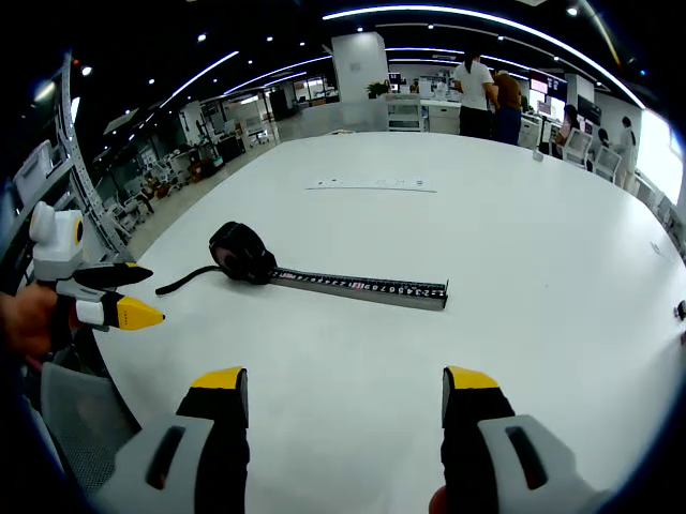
[request] The spot at pixel 295,251 and the spot at pixel 240,91: which one is nearer to the camera? Tell me briefly.
[reply] Going with the spot at pixel 295,251.
[request] Estimate the distance from the camera to the spot at pixel 282,413. Round it. Tell me briefly.
[reply] The depth is 18cm.
[request] Say the depth of the spot at pixel 276,159. Round it. Tell me briefly.
[reply] I'd say 79cm.
